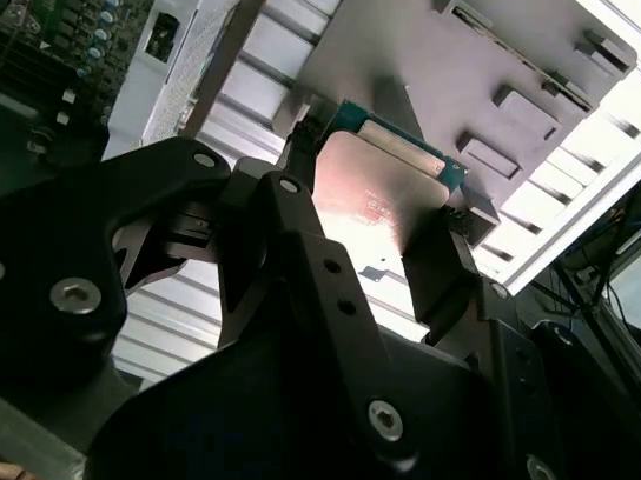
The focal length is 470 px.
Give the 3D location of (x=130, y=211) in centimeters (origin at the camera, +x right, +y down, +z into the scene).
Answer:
(-3.4, -0.5, 8.4)

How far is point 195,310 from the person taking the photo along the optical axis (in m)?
0.523

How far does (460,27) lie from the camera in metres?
0.339

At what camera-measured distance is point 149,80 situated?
0.206 metres

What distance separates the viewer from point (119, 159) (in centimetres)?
9.4

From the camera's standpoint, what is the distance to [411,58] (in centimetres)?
35.4

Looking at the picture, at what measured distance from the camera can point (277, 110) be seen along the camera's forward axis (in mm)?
387

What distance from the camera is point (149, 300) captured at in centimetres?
51.5

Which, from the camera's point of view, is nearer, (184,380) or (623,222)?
(184,380)

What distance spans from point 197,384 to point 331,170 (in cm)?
9.0

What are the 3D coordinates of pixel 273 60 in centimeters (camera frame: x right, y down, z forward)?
(-3.7, -14.2, 36.4)

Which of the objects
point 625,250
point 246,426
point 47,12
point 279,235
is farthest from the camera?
point 625,250

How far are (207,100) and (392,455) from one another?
349mm

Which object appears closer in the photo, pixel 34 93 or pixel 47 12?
pixel 47 12

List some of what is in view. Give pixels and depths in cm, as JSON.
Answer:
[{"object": "cpu", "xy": [380, 197], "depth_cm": 14.7}]

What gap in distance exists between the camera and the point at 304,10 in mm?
342

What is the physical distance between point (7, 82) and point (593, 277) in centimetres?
160.1

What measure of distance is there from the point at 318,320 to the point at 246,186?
0.048 meters
